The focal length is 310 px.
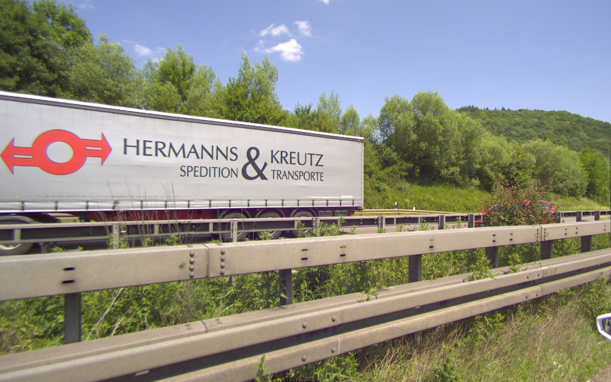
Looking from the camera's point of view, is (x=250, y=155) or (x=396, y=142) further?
(x=396, y=142)

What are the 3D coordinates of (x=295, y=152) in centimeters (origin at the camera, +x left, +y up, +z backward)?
(47, 148, -1189)

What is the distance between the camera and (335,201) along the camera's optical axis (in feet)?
42.1

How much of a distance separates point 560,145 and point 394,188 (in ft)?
157

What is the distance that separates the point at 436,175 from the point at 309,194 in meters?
32.0

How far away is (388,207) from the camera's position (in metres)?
25.6

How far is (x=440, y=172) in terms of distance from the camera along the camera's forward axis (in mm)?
37545

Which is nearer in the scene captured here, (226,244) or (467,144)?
(226,244)

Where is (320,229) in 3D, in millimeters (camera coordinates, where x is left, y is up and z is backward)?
(-172, -488, -4325)

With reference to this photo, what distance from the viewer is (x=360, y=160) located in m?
13.5

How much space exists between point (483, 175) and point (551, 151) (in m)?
12.9

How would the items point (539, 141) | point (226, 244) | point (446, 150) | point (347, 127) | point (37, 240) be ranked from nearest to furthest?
point (37, 240) → point (226, 244) → point (347, 127) → point (446, 150) → point (539, 141)

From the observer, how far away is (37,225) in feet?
10.6

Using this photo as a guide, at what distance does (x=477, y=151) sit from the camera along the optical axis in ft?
141

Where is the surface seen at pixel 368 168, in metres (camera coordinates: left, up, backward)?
(-2.69, 1.06, -13.81)

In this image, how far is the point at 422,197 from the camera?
33.4m

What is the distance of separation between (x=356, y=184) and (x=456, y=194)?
29.4 metres

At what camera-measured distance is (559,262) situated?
3717 millimetres

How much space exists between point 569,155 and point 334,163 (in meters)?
70.4

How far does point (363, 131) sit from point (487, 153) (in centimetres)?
1872

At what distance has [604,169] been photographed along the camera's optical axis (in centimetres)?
6180

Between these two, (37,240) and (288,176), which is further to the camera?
(288,176)

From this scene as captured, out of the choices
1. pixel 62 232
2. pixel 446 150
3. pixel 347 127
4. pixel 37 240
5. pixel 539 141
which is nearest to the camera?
pixel 37 240
